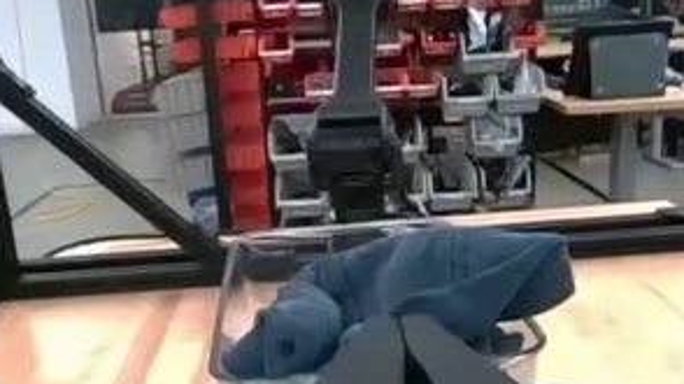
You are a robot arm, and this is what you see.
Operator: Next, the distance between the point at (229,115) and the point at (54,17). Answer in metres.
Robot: Looks like 2.18 m.
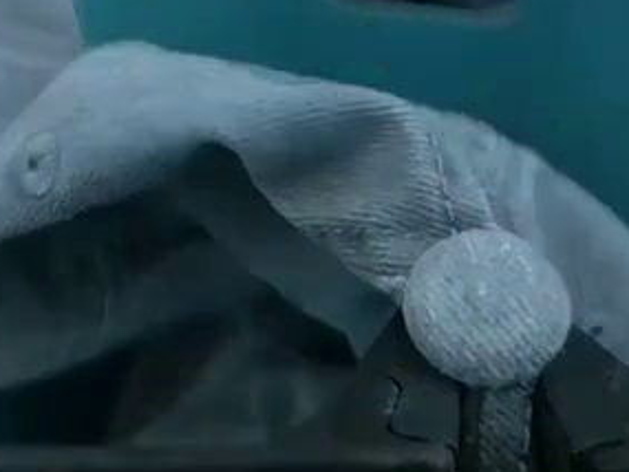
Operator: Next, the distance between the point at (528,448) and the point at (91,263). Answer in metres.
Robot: Looks like 0.09 m.
